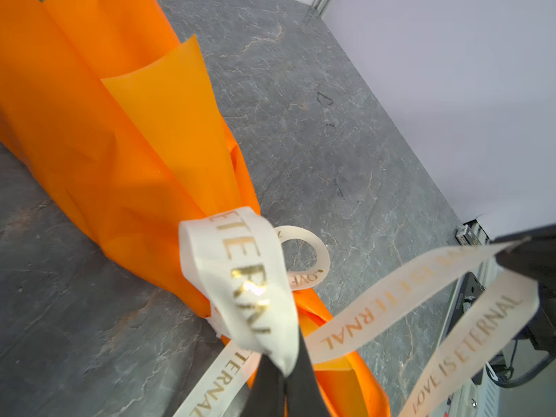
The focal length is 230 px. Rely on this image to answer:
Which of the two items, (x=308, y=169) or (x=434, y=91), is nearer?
(x=308, y=169)

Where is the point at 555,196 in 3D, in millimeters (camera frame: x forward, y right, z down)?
(508, 606, -24)

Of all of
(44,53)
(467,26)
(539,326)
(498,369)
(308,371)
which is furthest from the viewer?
(467,26)

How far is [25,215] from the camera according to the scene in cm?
17.0

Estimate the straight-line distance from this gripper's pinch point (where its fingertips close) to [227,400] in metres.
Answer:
0.099

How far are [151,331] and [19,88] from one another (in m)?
0.167

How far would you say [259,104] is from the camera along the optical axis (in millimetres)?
354

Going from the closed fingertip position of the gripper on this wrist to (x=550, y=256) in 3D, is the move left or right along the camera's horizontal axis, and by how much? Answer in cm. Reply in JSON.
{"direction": "right", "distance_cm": 13.7}

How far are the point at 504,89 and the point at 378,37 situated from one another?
0.298m

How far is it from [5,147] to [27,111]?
7.4 centimetres

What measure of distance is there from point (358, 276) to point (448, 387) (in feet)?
0.490

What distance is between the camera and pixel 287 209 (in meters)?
0.299

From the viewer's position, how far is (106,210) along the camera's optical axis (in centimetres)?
15.1

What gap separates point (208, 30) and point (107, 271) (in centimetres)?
35.7

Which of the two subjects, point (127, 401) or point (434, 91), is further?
point (434, 91)

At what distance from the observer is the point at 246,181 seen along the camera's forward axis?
0.640ft

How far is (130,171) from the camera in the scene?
0.476 feet

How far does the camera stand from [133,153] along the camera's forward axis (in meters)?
0.145

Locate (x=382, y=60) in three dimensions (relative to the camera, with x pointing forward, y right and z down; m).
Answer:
(0.598, 0.270, -0.356)

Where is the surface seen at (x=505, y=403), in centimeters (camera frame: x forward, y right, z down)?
(36.4, 35.3, 28.3)

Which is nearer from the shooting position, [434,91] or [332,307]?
[332,307]

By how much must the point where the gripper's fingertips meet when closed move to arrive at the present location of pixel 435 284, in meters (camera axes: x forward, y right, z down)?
(0.038, 0.089, -0.009)

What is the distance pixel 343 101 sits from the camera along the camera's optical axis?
504mm

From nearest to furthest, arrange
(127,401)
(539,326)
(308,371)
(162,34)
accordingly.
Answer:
(308,371) → (127,401) → (162,34) → (539,326)

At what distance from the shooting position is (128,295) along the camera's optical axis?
0.181 metres

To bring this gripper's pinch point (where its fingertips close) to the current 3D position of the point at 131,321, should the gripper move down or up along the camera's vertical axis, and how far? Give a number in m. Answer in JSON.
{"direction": "down", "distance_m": 0.029}
